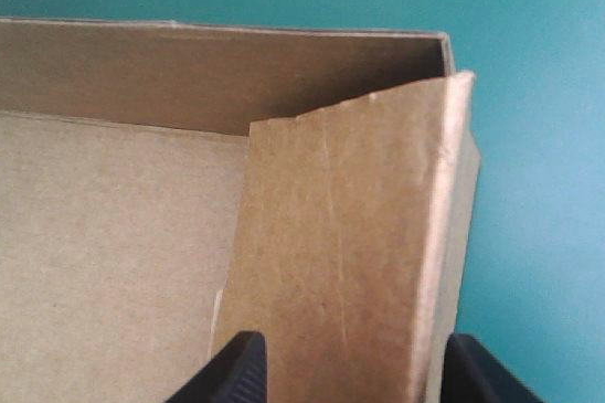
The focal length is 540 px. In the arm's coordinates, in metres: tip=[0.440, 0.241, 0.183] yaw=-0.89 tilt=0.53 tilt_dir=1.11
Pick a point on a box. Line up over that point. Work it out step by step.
Box: pixel (208, 182)
Spot straight below the gripper: (354, 371)
Error right in the image ≈ -0.087 m
Error up in the image ≈ 0.064 m
Image right, in the arm's axes = (cos(yaw), sin(yaw)) = (cos(-0.89), sin(-0.89)) = (0.629, -0.777)
Image up, in the arm's axes = (-sin(yaw), cos(yaw)) = (0.777, 0.629)
Move = error right · image right + error up · image up = -0.087 · (0.629, -0.777) + 0.064 · (0.777, 0.629) = (-0.005, 0.108) m
Target = tip + move = (0.440, 0.241) + (-0.005, 0.108) = (0.435, 0.349) m
Distance to move = √((-0.005)² + 0.108²) = 0.108 m
Lined up to begin with (within 0.02 m)? 0.108 ≥ 0.02, so no
